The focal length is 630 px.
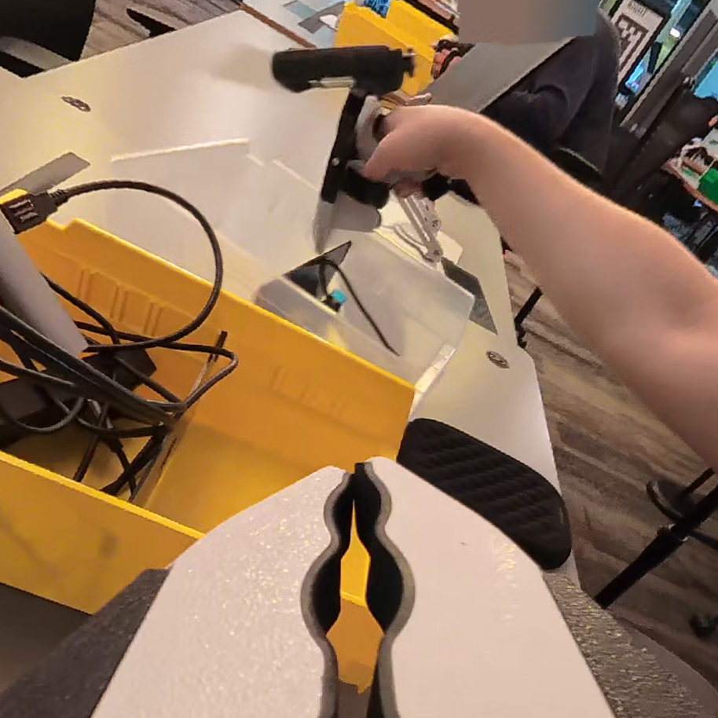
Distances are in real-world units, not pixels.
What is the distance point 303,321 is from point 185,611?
474 mm

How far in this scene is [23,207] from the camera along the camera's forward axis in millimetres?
371

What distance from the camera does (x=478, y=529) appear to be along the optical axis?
101 millimetres

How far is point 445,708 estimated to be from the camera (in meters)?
0.07

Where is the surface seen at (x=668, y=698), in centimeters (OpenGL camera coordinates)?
(3.7, -4.1, -6.8)

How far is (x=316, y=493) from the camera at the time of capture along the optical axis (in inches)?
4.37

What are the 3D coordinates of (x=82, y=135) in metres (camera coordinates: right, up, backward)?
(-0.308, 0.229, -0.792)

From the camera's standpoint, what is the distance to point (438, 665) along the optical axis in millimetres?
72

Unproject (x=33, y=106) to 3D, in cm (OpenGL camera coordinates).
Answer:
(-36.0, 25.8, -79.3)

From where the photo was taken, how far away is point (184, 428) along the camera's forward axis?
45.3cm

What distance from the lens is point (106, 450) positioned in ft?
1.34

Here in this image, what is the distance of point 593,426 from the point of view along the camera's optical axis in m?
2.68

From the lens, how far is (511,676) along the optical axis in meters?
0.07
